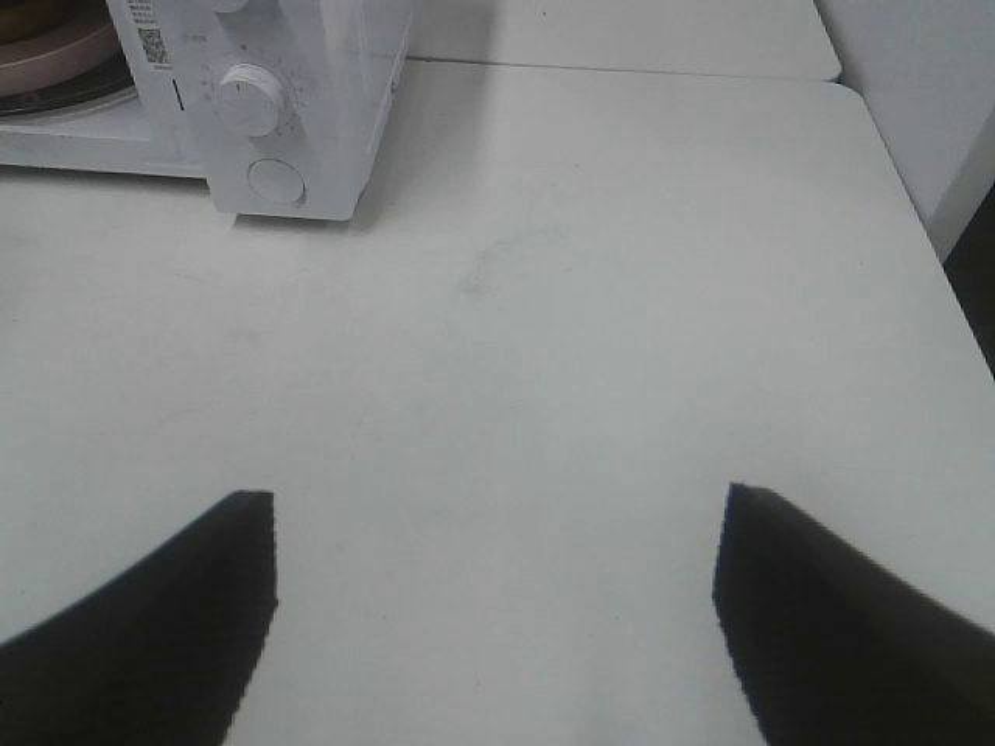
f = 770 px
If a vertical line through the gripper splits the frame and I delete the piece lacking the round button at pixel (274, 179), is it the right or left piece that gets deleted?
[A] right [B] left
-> A
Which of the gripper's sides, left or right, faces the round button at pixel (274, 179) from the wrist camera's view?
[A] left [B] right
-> A
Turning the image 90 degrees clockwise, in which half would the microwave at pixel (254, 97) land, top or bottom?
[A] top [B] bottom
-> A
